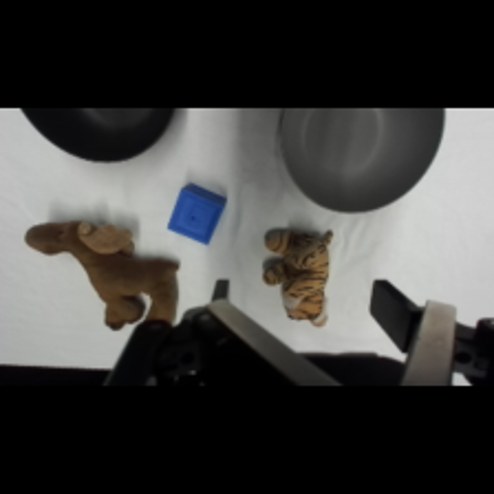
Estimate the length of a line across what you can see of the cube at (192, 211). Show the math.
Real span ≈ 5.1 cm
Opposite edges: (177, 205), (216, 222)
Span in pixels = sqrt((216 - 177)^2 + (222 - 205)^2) = 43 px
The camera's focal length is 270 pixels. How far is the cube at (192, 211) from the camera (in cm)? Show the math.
Distance = focal length * real span / span in pixels = 270 * 5.1 / 43 = 32.0 cm
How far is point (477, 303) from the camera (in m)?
0.442
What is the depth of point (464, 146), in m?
0.358
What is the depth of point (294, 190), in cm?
37.3
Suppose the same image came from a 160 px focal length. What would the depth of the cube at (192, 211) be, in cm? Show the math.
Distance = focal length * real span / span in pixels = 160 * 5.1 / 43 = 19.0 cm
